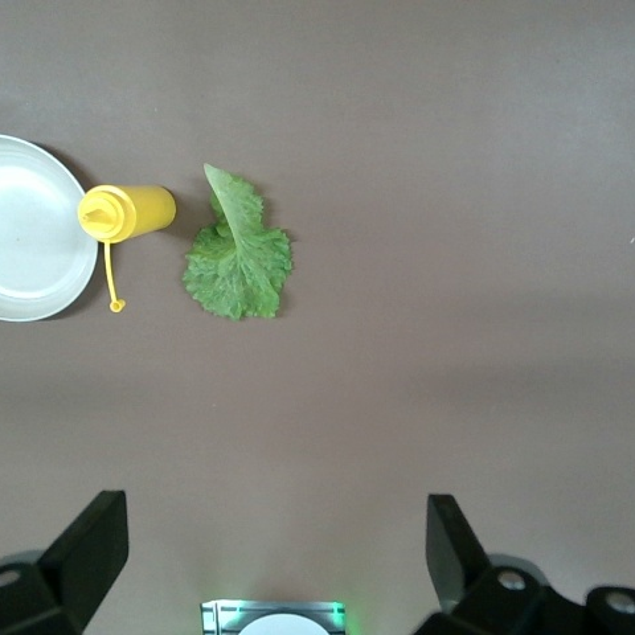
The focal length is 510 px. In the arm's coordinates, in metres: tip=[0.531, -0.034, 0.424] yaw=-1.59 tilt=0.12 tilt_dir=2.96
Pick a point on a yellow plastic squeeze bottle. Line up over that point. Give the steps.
Yellow plastic squeeze bottle: pixel (114, 212)
Where the gripper would land: (309, 284)
Offset right in the image ≈ -0.153 m
Offset up in the image ≈ 0.087 m
Image right, in the arm's axes = (cos(yaw), sin(yaw)) = (cos(-1.59), sin(-1.59)) = (-0.019, -1.000)
Image up, in the arm's axes = (-sin(yaw), cos(yaw)) = (1.000, -0.019)
Move = offset right * image right + offset up * image up = -0.153 * (-0.019, -1.000) + 0.087 * (1.000, -0.019) = (0.090, 0.151) m
Target = tip + move = (0.531, -0.034) + (0.090, 0.151) = (0.621, 0.117) m
Length of the move = sqrt(0.090^2 + 0.151^2) = 0.176 m
Lined up already (within 0.02 m)? 0.176 >= 0.02, so no
